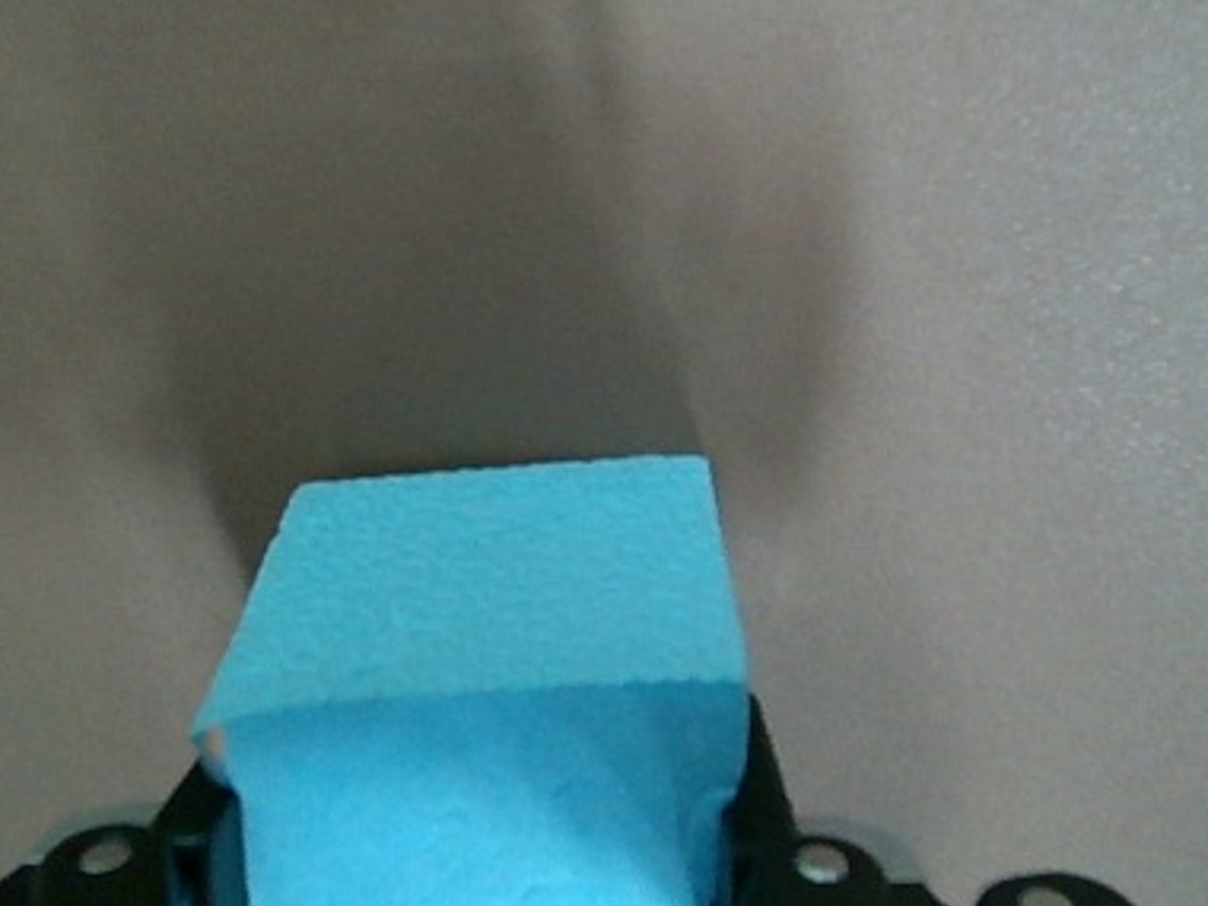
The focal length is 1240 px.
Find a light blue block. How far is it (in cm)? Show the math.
Location: (481, 691)
Edge pixels: (227, 766), (742, 766)
Size in pixels = 742 - 227 = 515 px
Real size ≈ 5.2 cm
Distance from the camera = focal length · real size / size in pixels = 1240 · 5.2 / 515 = 12.5 cm
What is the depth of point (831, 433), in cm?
16.9
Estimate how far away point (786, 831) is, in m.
0.12
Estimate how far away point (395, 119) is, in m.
0.16
